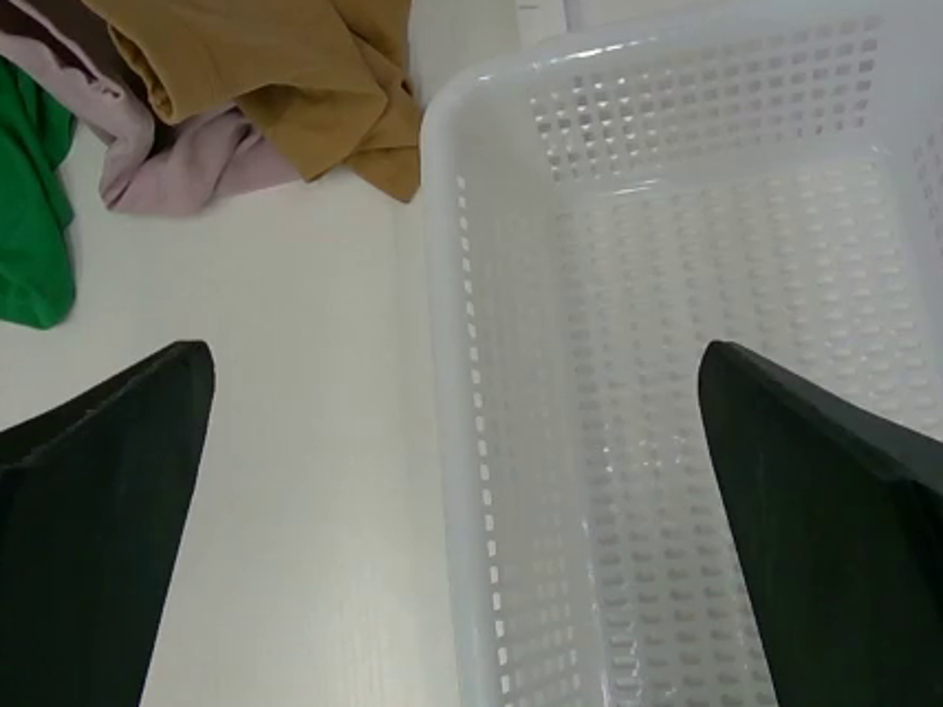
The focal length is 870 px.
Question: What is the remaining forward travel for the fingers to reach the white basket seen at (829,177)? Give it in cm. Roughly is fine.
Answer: 24cm

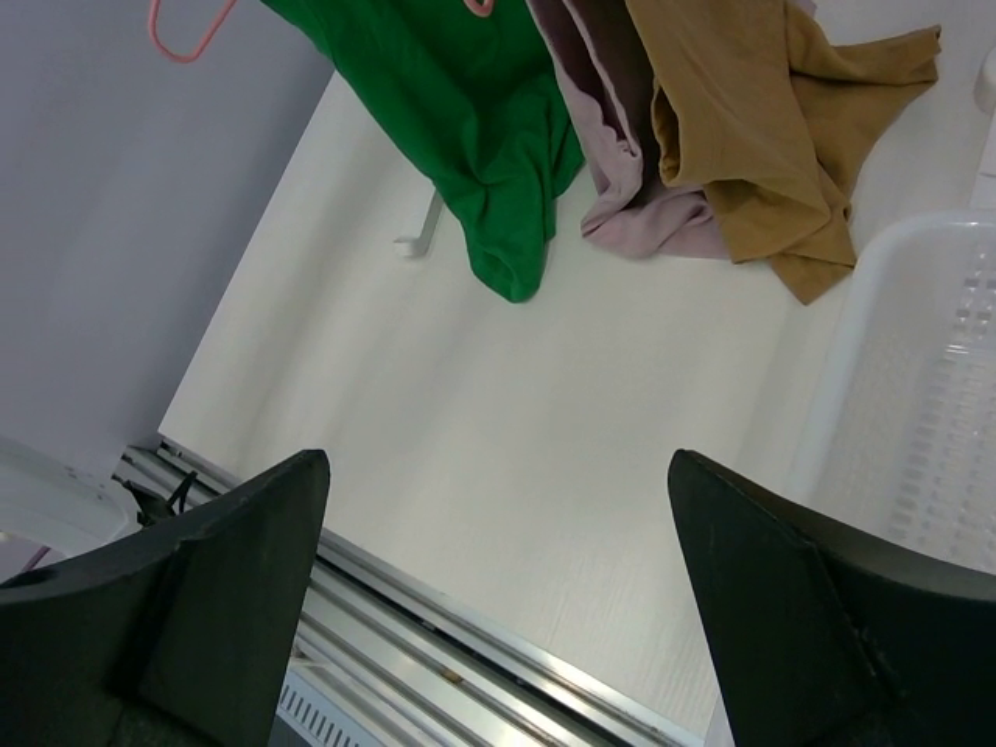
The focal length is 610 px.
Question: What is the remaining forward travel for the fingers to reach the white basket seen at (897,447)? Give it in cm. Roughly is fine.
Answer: 13cm

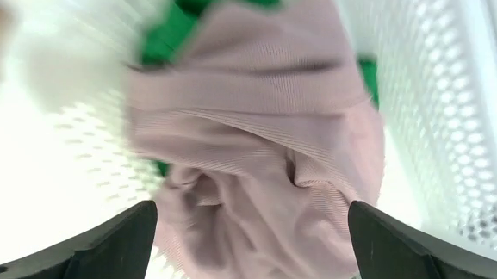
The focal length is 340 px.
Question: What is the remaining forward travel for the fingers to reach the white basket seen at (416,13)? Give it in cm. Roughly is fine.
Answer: 14cm

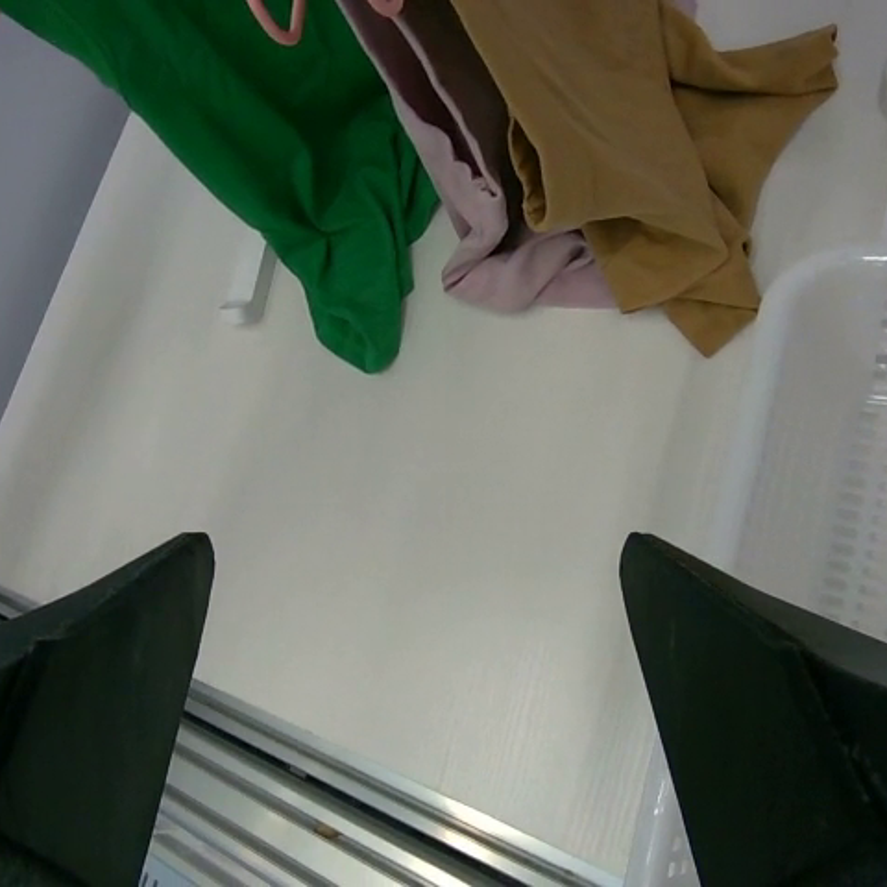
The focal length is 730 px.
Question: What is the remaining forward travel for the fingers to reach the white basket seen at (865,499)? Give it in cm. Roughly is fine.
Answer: 15cm

